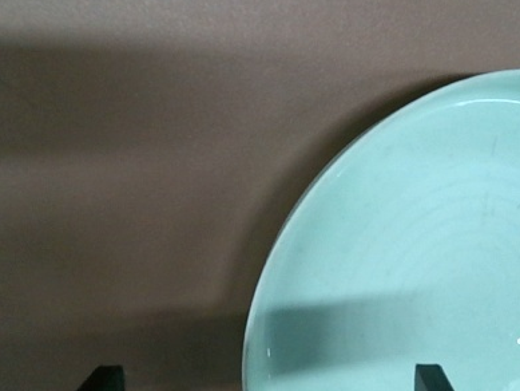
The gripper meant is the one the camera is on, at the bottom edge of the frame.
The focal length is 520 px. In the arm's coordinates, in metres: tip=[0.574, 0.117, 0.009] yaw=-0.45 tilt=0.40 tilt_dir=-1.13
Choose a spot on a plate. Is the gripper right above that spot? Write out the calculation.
Plate: at (487, 237)
Going straight down, the gripper lands at: (263, 362)
Gap right in the image ≈ 0.089 m
Gap up in the image ≈ 0.029 m
Image right, in the arm's axes = (cos(yaw), sin(yaw)) = (cos(-0.45), sin(-0.45)) = (0.900, -0.435)
Image up, in the arm's axes = (-sin(yaw), cos(yaw)) = (0.435, 0.900)
Move = gap right × image right + gap up × image up = 0.089 × (0.900, -0.435) + 0.029 × (0.435, 0.900) = (0.093, -0.013) m
Target = tip + move = (0.574, 0.117) + (0.093, -0.013) = (0.667, 0.104) m
Length of the move = √(0.093² + (-0.013)²) = 0.094 m
Lined up (within 0.02 m)? 0.094 ≥ 0.02, so no
